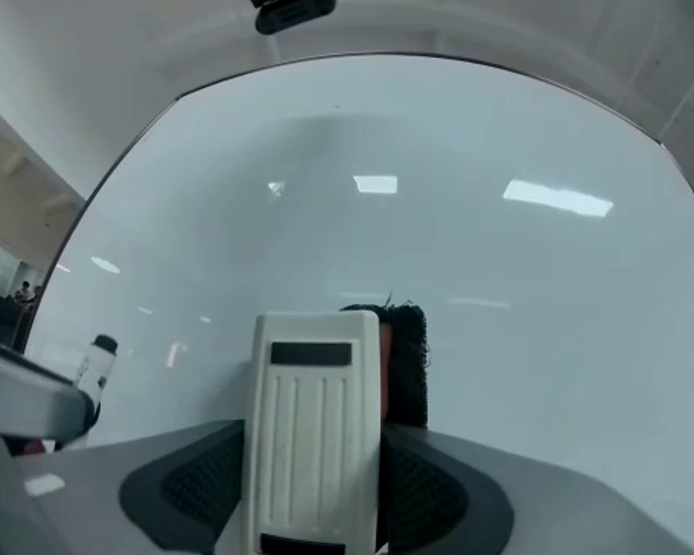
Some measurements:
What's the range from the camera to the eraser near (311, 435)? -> 68 mm
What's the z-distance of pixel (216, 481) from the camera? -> 50 mm
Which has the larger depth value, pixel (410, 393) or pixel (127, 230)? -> Pixel (127, 230)
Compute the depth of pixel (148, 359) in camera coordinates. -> 120 mm
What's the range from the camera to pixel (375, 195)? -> 167 mm
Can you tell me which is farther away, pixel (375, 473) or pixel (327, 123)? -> Pixel (327, 123)
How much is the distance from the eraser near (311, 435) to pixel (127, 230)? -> 278 mm
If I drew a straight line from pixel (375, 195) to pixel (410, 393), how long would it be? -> 132 mm
